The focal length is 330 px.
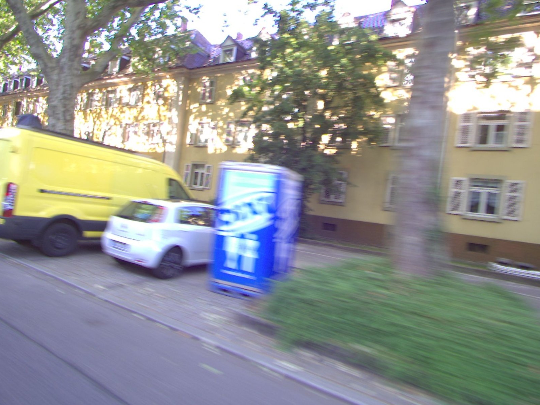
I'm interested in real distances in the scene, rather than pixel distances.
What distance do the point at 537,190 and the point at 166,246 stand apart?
48.2ft

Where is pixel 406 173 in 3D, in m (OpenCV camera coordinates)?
(2.00, -0.41, 4.86)

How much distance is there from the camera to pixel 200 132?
78.8 feet

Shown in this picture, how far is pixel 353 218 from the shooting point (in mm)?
17302

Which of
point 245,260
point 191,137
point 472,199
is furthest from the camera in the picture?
point 191,137

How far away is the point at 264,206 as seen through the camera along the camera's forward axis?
560 centimetres

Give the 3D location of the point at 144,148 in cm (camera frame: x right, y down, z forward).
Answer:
(-973, -401, 2604)

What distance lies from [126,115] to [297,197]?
83.2ft

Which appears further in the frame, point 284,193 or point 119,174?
point 119,174

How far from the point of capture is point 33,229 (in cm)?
665

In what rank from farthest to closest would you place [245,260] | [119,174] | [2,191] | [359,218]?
[359,218] > [119,174] > [2,191] > [245,260]

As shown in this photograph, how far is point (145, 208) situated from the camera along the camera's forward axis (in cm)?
652

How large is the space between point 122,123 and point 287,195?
2595 centimetres

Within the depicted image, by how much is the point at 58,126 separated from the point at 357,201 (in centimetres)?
1322

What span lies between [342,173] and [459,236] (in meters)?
6.15

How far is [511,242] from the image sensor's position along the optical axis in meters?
13.7

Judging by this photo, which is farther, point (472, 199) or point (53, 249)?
point (472, 199)

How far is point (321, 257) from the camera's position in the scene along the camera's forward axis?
36.0ft

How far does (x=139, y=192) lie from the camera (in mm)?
8609

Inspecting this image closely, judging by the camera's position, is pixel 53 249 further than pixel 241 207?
Yes

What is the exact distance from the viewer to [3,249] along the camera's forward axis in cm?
728

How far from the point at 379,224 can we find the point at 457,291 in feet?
40.8

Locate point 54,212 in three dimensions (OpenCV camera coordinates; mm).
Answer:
(-4461, 211, 6947)
